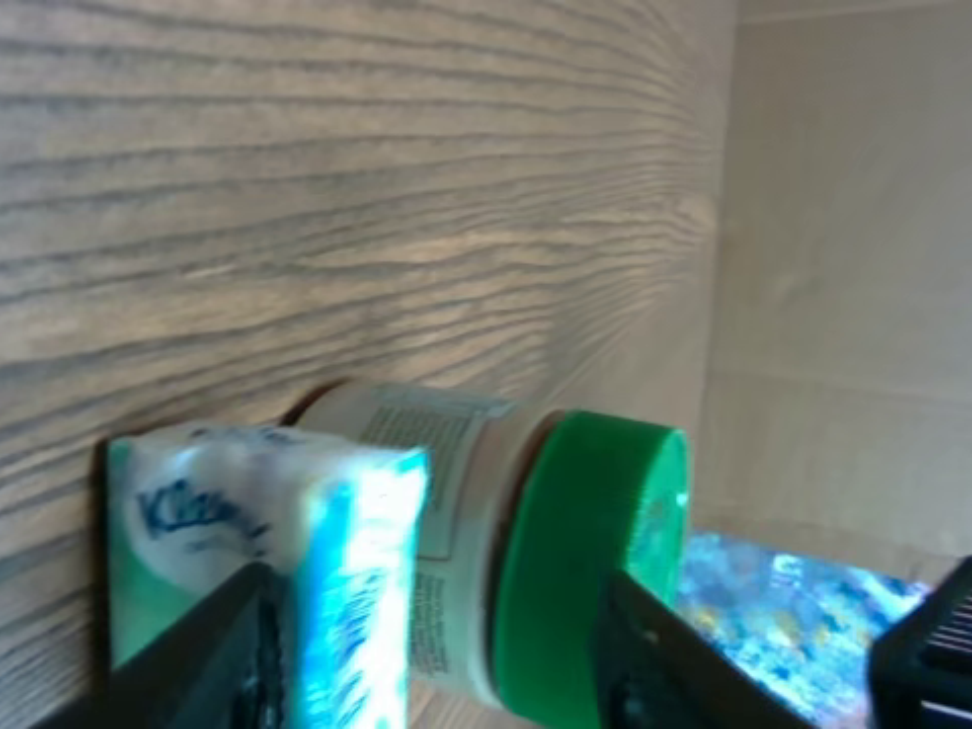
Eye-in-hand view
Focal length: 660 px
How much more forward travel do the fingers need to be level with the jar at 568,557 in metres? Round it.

0.02

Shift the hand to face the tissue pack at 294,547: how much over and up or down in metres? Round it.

0.02 to the left and 0.01 up

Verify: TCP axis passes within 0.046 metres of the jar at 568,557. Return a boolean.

True

